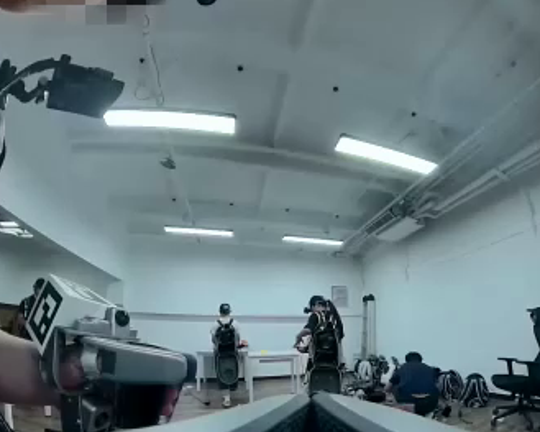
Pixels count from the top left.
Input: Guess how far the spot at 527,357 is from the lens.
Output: Around 5.1 ft.
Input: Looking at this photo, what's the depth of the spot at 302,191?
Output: Around 13.6 ft.
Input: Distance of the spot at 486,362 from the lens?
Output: Around 6.7 ft.
